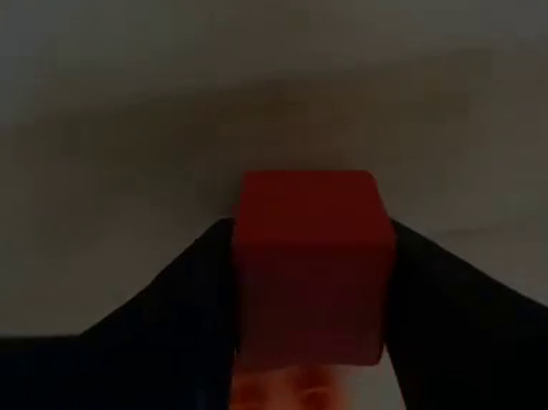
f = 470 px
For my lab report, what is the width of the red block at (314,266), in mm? Around 28 mm across.
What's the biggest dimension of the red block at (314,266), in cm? It measures roughly 4.2 cm.
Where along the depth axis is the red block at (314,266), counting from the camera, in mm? Looks like 87 mm.
